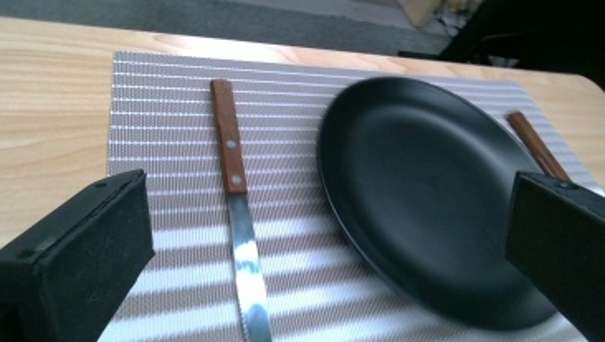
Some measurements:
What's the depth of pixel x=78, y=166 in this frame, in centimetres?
21.2 centimetres

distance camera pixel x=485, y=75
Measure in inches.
17.0 inches

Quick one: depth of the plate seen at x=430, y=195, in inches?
11.1 inches

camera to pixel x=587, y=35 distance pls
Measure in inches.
44.8 inches

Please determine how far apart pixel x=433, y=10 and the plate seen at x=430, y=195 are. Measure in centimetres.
190.1 centimetres

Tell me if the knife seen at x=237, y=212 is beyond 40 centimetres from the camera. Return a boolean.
false

